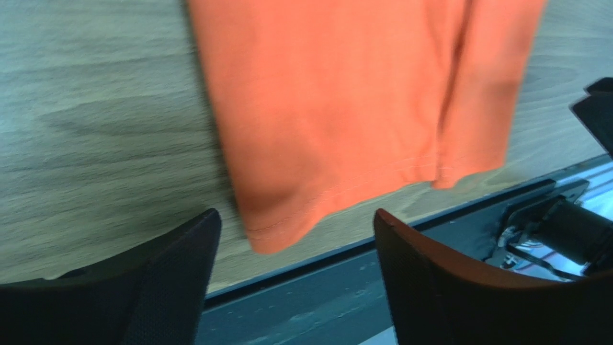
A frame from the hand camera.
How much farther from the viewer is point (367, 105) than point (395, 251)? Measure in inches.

approx. 2.5 inches

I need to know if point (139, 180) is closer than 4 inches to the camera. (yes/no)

no

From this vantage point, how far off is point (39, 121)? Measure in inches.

approx. 4.2 inches

